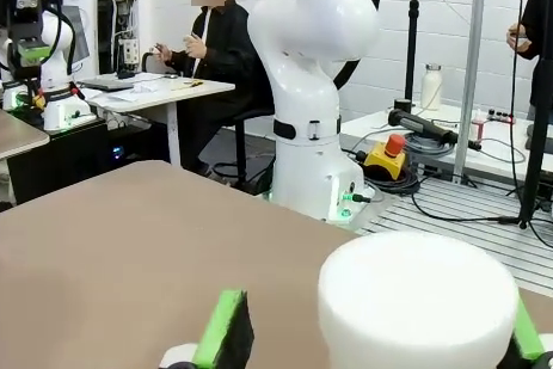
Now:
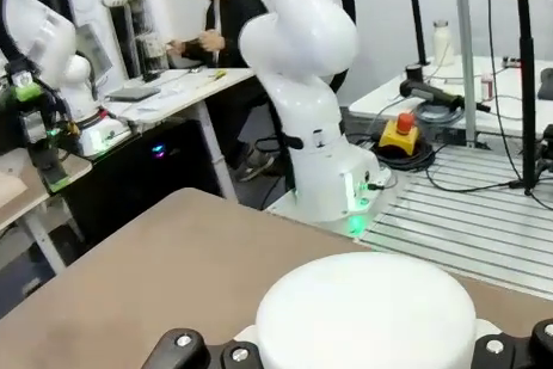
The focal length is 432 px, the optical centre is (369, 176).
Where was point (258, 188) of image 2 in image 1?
hidden
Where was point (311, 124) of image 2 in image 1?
[308, 114]
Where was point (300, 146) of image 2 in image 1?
[292, 135]
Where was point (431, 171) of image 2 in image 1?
[417, 198]
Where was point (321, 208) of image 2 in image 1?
[299, 211]
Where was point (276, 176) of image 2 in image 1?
hidden
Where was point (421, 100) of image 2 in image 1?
[408, 131]
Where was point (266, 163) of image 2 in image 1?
hidden
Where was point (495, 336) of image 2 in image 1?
on the gripper
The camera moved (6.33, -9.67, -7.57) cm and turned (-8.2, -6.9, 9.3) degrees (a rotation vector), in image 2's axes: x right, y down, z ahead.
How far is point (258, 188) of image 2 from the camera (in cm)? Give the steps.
Same point in image 1: hidden, so can't triangulate
Depth by eye ≈ 264.1 cm
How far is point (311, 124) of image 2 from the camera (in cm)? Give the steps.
Same point in image 1: (308, 114)
Lens distortion: small
Without the rotation = (308, 114) rotated by (8.2, 6.9, -9.3) degrees = (345, 57)
Disparity in y = 57 − 124 = -67 px
Pixels from centre = 57 − 176 = -119 px
Depth = (focal length × move down − pixels from centre × move ahead) ÷ disparity = (432 × (-9.67) − (-119) × (-7.57)) ÷ (-67) = (-4177.44 − 900.83) ÷ (-67) = -5078.27 ÷ (-67) = 75.8 cm
